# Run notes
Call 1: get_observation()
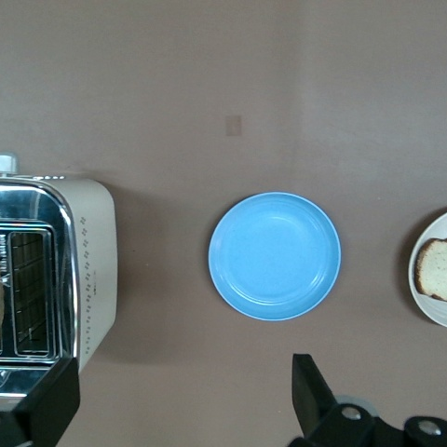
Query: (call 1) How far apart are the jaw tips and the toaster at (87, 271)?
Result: approx 283 mm
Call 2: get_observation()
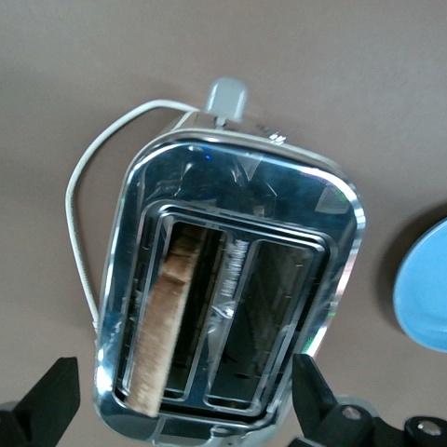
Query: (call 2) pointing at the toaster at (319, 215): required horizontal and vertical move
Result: That's 75 mm right and 65 mm up.
